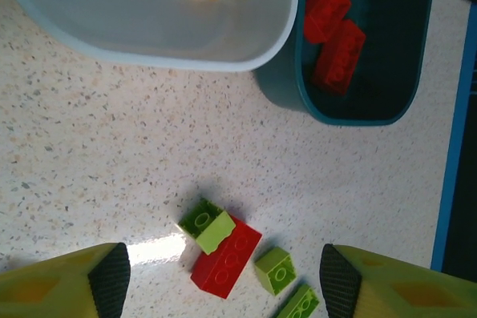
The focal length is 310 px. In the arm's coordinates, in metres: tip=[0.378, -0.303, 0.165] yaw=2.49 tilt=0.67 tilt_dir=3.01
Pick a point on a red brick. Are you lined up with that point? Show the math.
Red brick: pixel (226, 256)
Spot straight below the gripper: (103, 166)
Error right in the picture ≈ 0.089 m
Error up in the picture ≈ -0.083 m
Picture right, in the arm's axes = (cos(yaw), sin(yaw)) = (cos(2.49), sin(2.49)) = (-0.795, 0.606)
Picture up, in the arm's axes = (-sin(yaw), cos(yaw)) = (-0.606, -0.795)
Move = error right × picture right + error up × picture up = 0.089 × (-0.795, 0.606) + (-0.083) × (-0.606, -0.795) = (-0.020, 0.120) m
Target = tip + move = (0.378, -0.303) + (-0.020, 0.120) = (0.358, -0.183) m
Distance to move = √((-0.020)² + 0.120²) = 0.122 m
Lined up (within 0.02 m)? 0.122 ≥ 0.02, so no
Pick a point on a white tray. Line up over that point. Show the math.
White tray: pixel (163, 42)
Spot straight below the gripper: (103, 166)
Error right in the picture ≈ 0.045 m
Error up in the picture ≈ 0.087 m
Picture right, in the arm's axes = (cos(yaw), sin(yaw)) = (cos(2.49), sin(2.49)) = (-0.795, 0.606)
Picture up, in the arm's axes = (-sin(yaw), cos(yaw)) = (-0.606, -0.795)
Move = error right × picture right + error up × picture up = 0.045 × (-0.795, 0.606) + 0.087 × (-0.606, -0.795) = (-0.088, -0.042) m
Target = tip + move = (0.378, -0.303) + (-0.088, -0.042) = (0.290, -0.345) m
Distance to move = √((-0.088)² + (-0.042)²) = 0.098 m
Lined up to begin with (within 0.02 m)? 0.098 ≥ 0.02, so no
